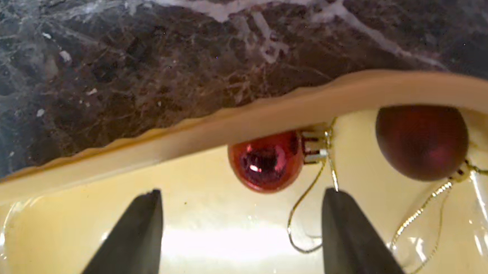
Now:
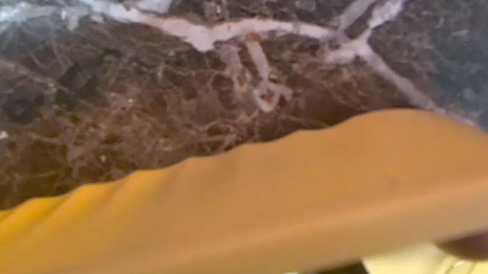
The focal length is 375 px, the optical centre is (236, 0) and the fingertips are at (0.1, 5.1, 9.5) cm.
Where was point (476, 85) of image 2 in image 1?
[435, 31]
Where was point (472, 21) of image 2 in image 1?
out of view
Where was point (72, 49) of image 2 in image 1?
[133, 28]
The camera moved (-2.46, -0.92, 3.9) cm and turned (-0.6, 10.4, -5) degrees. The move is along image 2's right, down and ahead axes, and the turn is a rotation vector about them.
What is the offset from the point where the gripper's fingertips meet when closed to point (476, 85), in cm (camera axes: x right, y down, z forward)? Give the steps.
In image 1: (435, 31)
Lens distortion: small
Without the rotation = (435, 31) rotated by (0.6, -10.4, 5) degrees = (352, 38)
Disparity in x = 352 - 476 = -124 px
Pixels from centre = 352 - 236 = 116 px
Depth = (focal length · move right - pixels from centre · move ahead) / disparity = (375 · (-2.46) - 116 · 3.9) / (-124) = (-922.5 - 452.4) / (-124) = -1374.9 / (-124) = 11.1 cm
Right of the camera ≈ 7.2 cm
Down from the camera ≈ 2.3 cm
From the fingertips = (right, down, depth) - fingertips = (7.2, 2.3, 11.1) - (0.1, 5.1, 9.5) = (7.1, -2.8, 1.6) cm
Between the fingers? no
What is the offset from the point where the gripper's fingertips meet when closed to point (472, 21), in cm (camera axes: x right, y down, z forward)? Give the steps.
In image 1: out of view, so can't triangulate
Depth ≈ 11.0 cm
Right of the camera = (x - centre x) · depth / focal length = (472 - 236) · 11.0 / 375 = 6.9 cm
Down from the camera = (y - centre y) · depth / focal length = (21 - 0) · 11.0 / 375 = 0.6 cm
From the fingertips = (right, down, depth) - fingertips = (6.9, 0.6, 11.0) - (0.1, 5.1, 9.5) = (6.8, -4.5, 1.5) cm
Between the fingers? no
